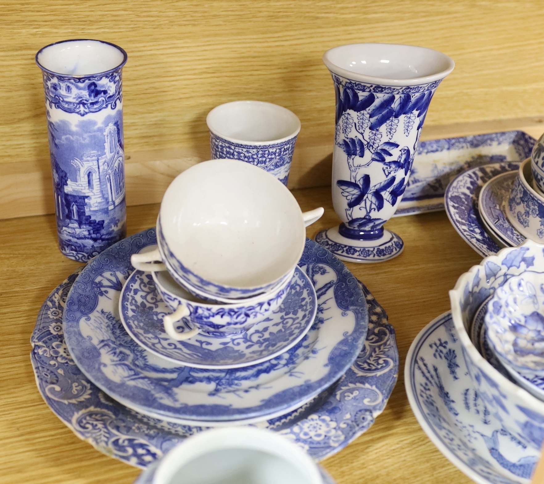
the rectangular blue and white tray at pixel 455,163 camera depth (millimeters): 808
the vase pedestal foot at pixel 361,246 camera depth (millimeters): 732
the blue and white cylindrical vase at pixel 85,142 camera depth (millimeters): 637
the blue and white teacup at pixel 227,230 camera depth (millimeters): 635
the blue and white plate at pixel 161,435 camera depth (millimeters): 538
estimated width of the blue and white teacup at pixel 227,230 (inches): 4
